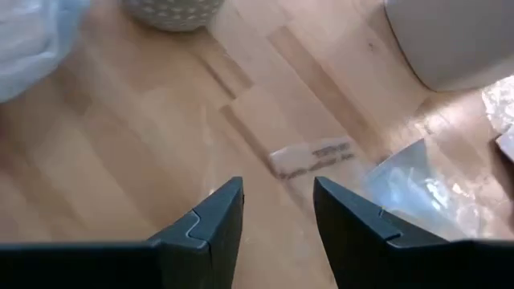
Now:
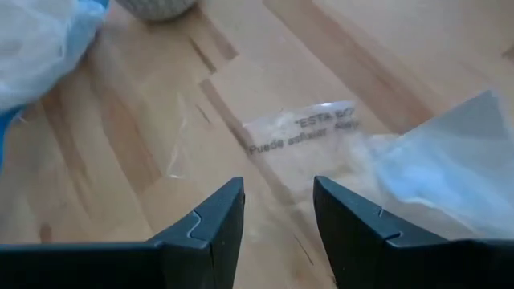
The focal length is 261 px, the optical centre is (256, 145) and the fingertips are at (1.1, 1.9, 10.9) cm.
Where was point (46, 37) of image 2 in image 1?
[31, 22]
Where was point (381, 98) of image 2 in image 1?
[364, 137]
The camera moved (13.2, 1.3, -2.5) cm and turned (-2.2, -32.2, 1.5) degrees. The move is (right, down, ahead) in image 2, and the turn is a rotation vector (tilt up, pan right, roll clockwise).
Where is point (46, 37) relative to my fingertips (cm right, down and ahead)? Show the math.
In image 1: (31, 22)
Lens distortion: small
Corrected for the turn = (31, 22) rotated by (2.2, 32.2, -1.5) degrees = (213, 44)
Disparity in x = 213 - 46 = 167 px
Pixels from centre = 213 - 256 = -43 px
Depth = (focal length · move right - pixels from centre · move ahead) / disparity = (261 · 13.2 - (-43) · (-2.5)) / 167 = (3445.2 - 107.5) / 167 = 3337.7 / 167 = 20.0 cm
Right of the camera ≈ -16.3 cm
Down from the camera ≈ -8.4 cm
From the fingertips = (right, down, depth) - fingertips = (-16.3, -8.4, 20.0) - (1.1, 1.9, 10.9) = (-17.4, -10.3, 9.1) cm
If I closed now, would that point be between the fingertips? no
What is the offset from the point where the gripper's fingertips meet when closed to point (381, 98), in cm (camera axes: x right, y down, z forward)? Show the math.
In image 1: (364, 137)
Lens distortion: small
Corrected for the turn = (364, 137) rotated by (2.2, 32.2, -1.5) degrees = (625, 111)
Disparity in x = 625 - 381 = 244 px
Pixels from centre = 625 - 256 = 369 px
Depth = (focal length · move right - pixels from centre · move ahead) / disparity = (261 · 13.2 - 369 · (-2.5)) / 244 = (3445.2 - (-922.5)) / 244 = 4367.7 / 244 = 17.9 cm
Right of the camera = (x - centre x) · depth / focal length = (381 - 256) · 17.9 / 261 = 8.6 cm
Down from the camera = (y - centre y) · depth / focal length = (98 - 145) · 17.9 / 261 = -3.2 cm
From the fingertips = (right, down, depth) - fingertips = (8.6, -3.2, 17.9) - (1.1, 1.9, 10.9) = (7.5, -5.1, 7.0) cm
If I closed now, would that point be between the fingertips? no
